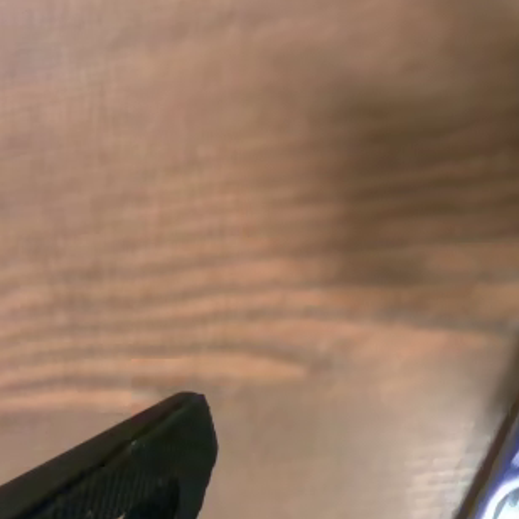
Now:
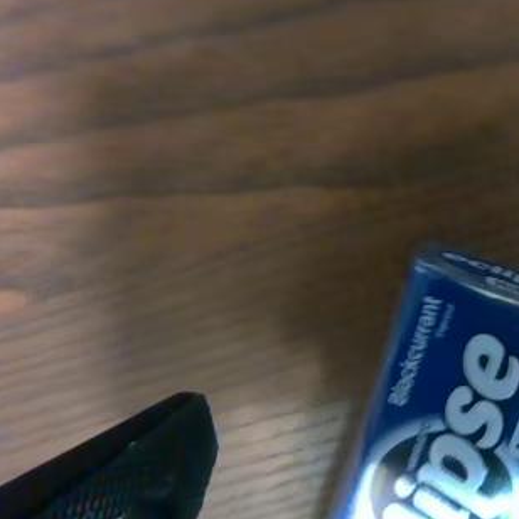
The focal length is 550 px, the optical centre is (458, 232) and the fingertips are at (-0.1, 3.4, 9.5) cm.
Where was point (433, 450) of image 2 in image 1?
out of view
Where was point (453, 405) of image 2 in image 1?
out of view
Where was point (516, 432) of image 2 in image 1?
out of view
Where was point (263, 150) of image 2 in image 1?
[453, 307]
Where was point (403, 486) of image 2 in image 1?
[513, 515]
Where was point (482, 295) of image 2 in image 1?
out of view
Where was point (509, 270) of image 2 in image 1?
out of view
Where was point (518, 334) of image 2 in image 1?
out of view
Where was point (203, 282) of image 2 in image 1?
[406, 377]
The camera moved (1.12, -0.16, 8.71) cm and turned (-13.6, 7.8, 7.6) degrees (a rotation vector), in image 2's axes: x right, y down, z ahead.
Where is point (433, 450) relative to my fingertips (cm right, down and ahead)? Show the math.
In image 1: out of view, so can't triangulate
Depth by eye ~ 9.7 cm
Right of the camera = (x - centre x) * depth / focal length = (433 - 458) * 9.7 / 550 = -0.4 cm
Down from the camera = (y - centre y) * depth / focal length = (450 - 232) * 9.7 / 550 = 3.8 cm
Offset = (right, down, depth) - fingertips = (-0.4, 3.8, 9.7) - (-0.1, 3.4, 9.5) = (-0.3, 0.4, 0.2) cm
Would closing now pinch that exact spot? yes
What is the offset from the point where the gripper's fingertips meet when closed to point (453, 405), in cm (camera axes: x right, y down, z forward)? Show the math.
In image 1: out of view, so can't triangulate
Depth by eye ~ 9.6 cm
Right of the camera = (x - centre x) * depth / focal length = (453 - 458) * 9.6 / 550 = -0.1 cm
Down from the camera = (y - centre y) * depth / focal length = (405 - 232) * 9.6 / 550 = 3.0 cm
Offset = (right, down, depth) - fingertips = (-0.1, 3.0, 9.6) - (-0.1, 3.4, 9.5) = (0.0, -0.4, 0.1) cm
Would closing now pinch that exact spot? yes
